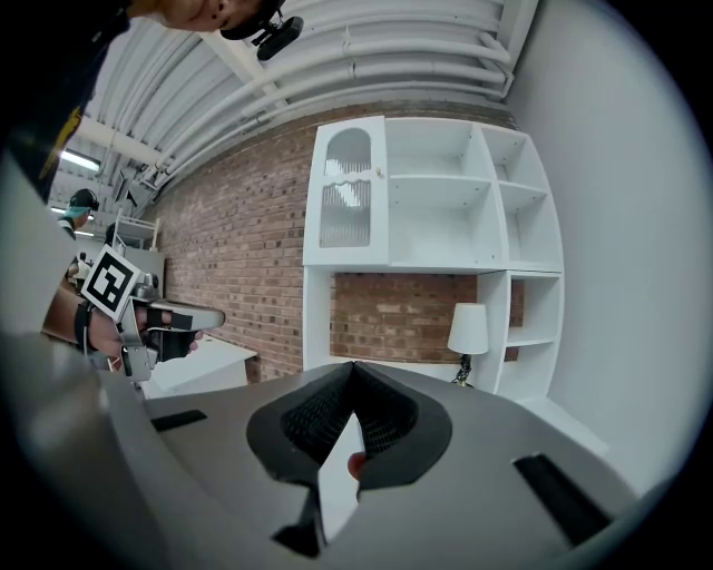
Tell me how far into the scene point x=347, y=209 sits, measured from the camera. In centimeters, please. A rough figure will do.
56 centimetres.

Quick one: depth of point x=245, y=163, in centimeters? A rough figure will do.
110 centimetres.

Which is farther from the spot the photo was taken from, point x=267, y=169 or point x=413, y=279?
Point x=267, y=169.

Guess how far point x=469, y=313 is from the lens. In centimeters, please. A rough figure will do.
53 centimetres.

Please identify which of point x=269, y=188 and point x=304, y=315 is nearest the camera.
Point x=304, y=315.

